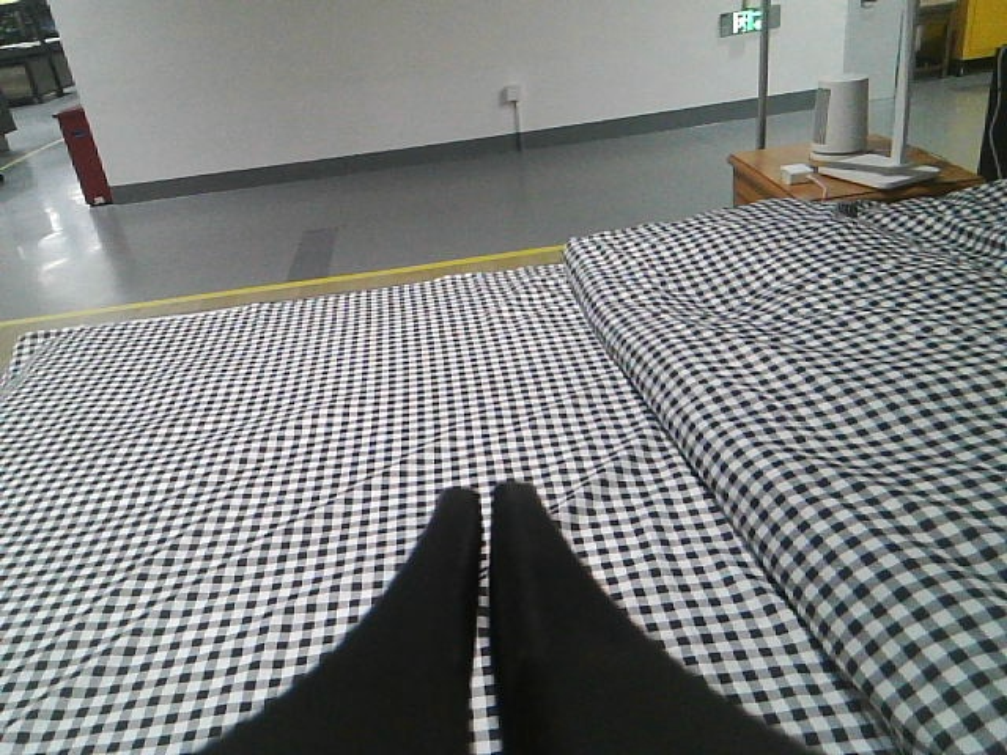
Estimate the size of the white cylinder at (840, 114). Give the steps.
Real size ~ 18.1 cm
Edge pixels: (840, 76), (840, 154)
Size in pixels = 154 - 76 = 78 px
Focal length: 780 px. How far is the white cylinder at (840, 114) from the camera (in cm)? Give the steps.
Distance from the camera = focal length * real size / size in pixels = 780 * 18.1 / 78 = 181.0 cm
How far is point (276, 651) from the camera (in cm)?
69.9
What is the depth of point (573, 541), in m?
0.786
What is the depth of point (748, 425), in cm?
81.0
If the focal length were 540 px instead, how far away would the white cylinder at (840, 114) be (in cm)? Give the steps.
Distance from the camera = focal length * real size / size in pixels = 540 * 18.1 / 78 = 125.3 cm
